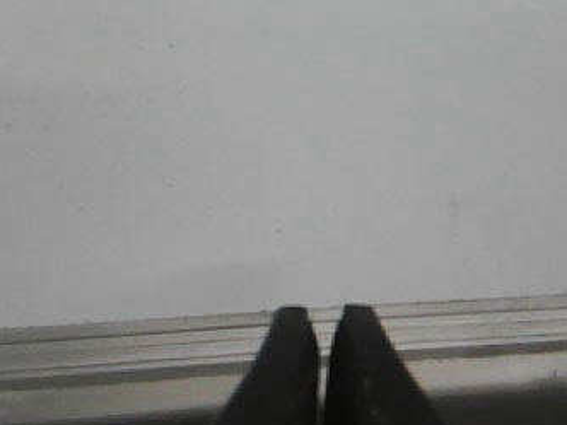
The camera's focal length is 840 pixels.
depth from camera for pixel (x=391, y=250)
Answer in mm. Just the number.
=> 174
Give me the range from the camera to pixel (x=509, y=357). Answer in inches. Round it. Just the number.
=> 7
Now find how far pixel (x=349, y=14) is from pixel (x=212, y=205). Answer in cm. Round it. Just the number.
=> 5
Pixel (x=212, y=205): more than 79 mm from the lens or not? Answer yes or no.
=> Yes
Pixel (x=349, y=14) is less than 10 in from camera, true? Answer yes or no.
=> Yes
